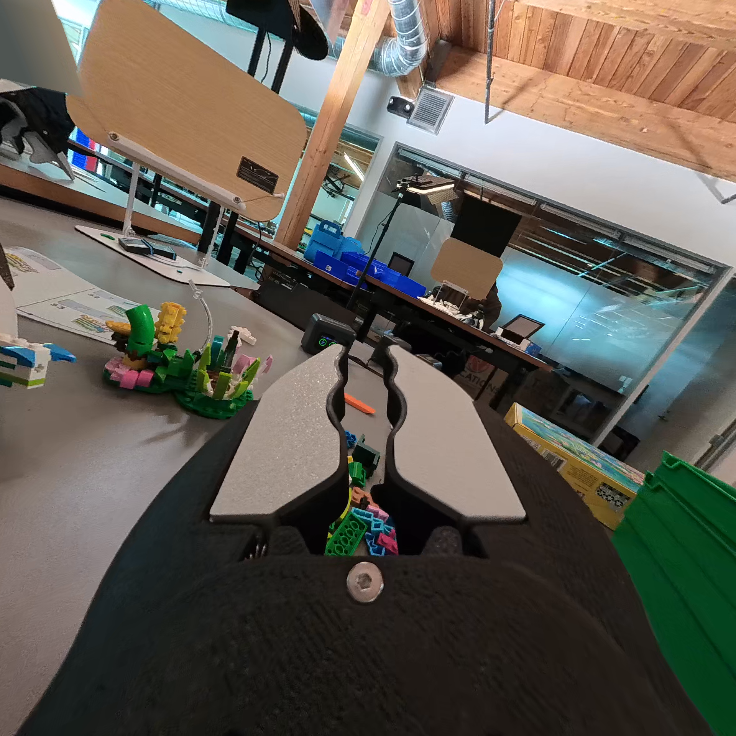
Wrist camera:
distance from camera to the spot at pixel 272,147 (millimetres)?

roughly 600 millimetres

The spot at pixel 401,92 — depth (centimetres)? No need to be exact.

roughly 359 centimetres

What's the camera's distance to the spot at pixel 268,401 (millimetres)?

roughly 94 millimetres

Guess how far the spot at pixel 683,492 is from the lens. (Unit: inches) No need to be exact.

roughly 11 inches

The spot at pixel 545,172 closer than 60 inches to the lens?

no

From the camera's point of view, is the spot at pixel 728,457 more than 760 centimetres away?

no

